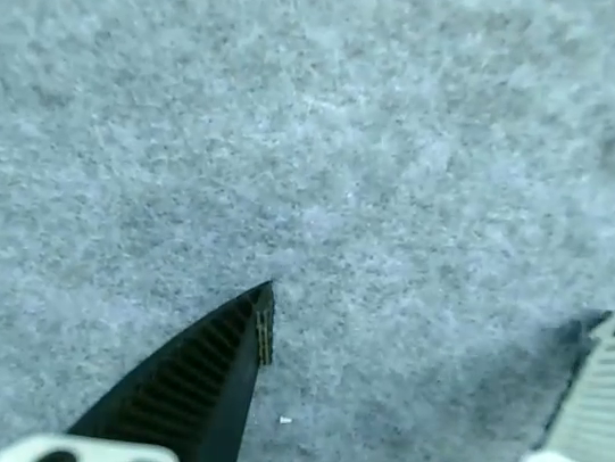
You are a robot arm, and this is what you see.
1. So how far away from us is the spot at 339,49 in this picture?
10.6 centimeters.
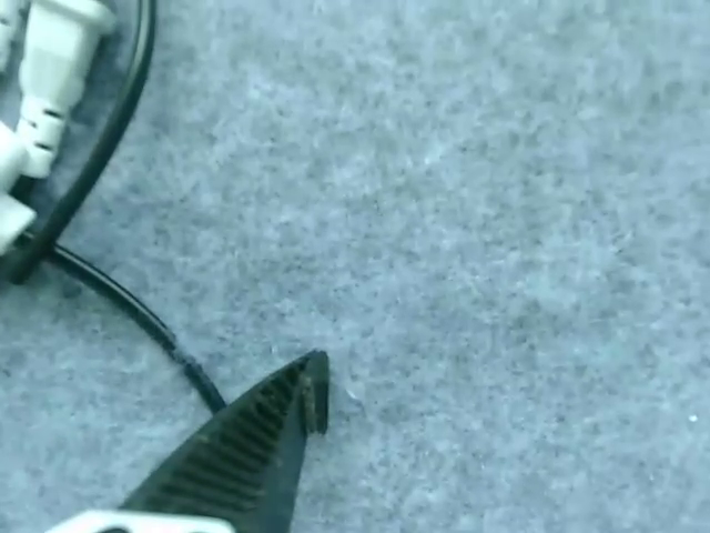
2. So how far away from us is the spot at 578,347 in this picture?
12.5 centimeters.
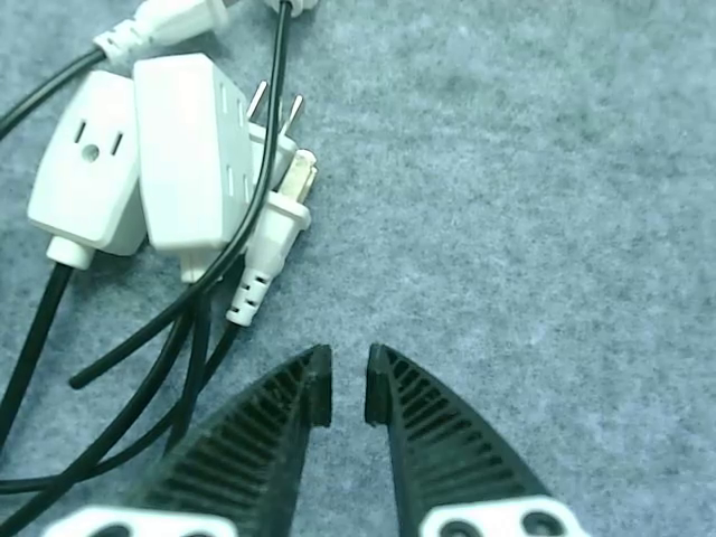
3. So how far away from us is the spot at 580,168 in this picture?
16.9 centimeters.
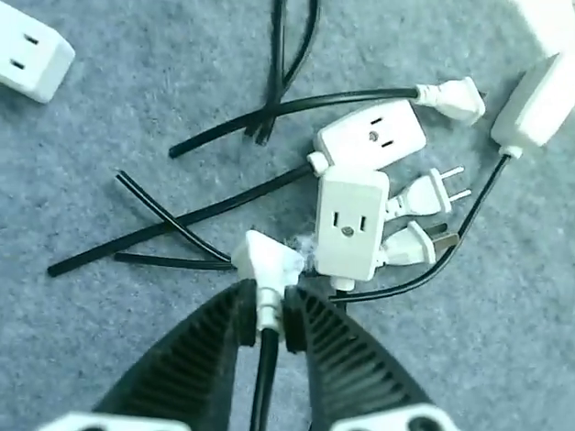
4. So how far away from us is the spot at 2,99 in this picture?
19.2 centimeters.
